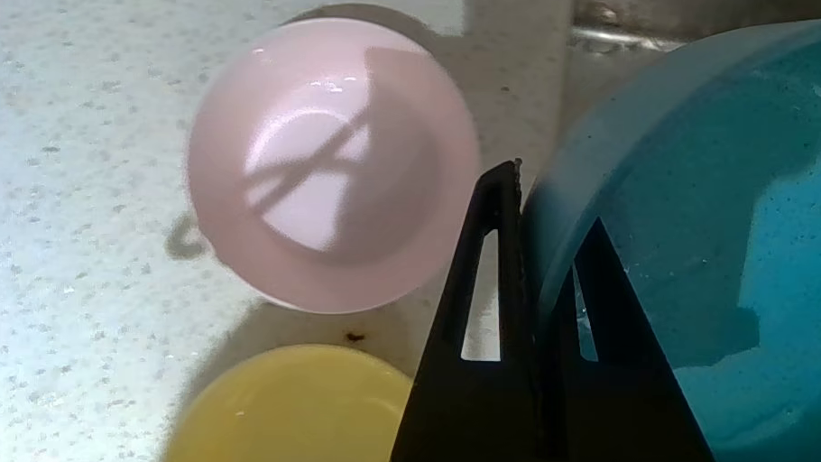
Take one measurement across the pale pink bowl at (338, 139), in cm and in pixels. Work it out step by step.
Real span ≈ 12.1 cm
Endpoints: (285, 304), (376, 25)
Span in the image = √((376 − 285)² + (304 − 25)²) = 293 px
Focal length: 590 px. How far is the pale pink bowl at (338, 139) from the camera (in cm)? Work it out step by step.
Distance = focal length × real span ÷ span in the image = 590 × 12.1 ÷ 293 = 24.4 cm
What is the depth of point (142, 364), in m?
0.261
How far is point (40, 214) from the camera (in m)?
0.251
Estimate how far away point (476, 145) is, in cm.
25.5
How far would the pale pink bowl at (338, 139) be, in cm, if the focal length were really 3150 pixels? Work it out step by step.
Distance = focal length × real span ÷ span in the image = 3150 × 12.1 ÷ 293 = 130.1 cm
